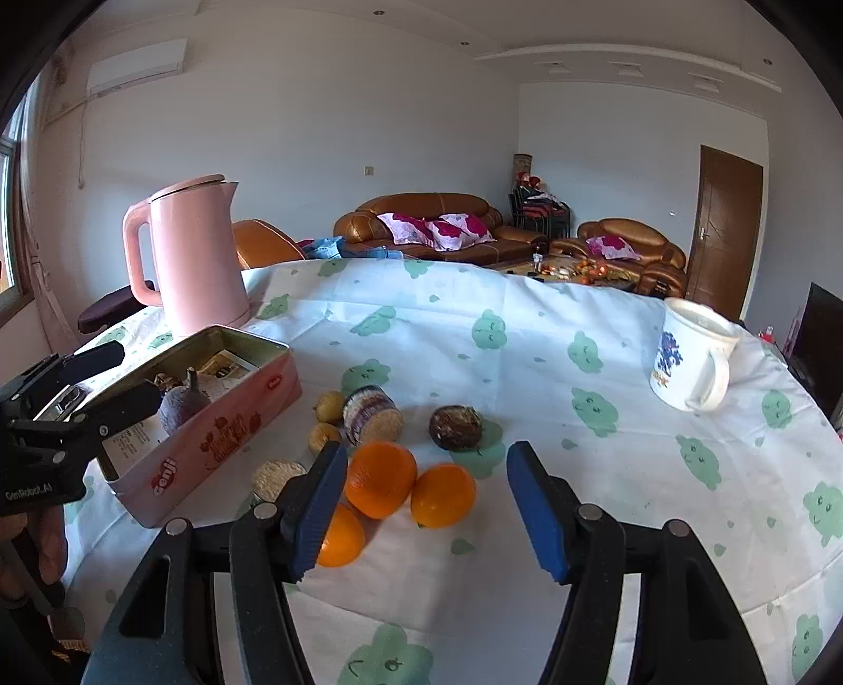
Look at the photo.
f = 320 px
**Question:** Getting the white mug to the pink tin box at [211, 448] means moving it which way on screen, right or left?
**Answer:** left

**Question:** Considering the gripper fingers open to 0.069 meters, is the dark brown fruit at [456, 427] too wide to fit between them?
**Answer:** nope

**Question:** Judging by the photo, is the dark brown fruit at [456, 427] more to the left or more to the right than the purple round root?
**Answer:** right

